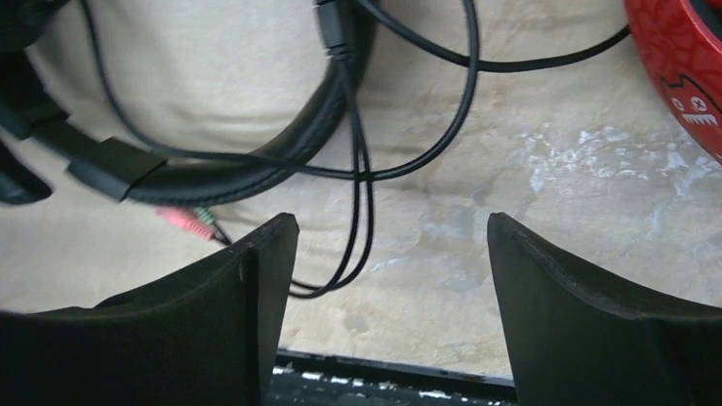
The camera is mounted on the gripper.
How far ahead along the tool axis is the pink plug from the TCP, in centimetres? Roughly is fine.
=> 3 cm
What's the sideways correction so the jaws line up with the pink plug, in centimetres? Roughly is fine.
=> 10 cm to the left
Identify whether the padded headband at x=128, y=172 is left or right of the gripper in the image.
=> Left
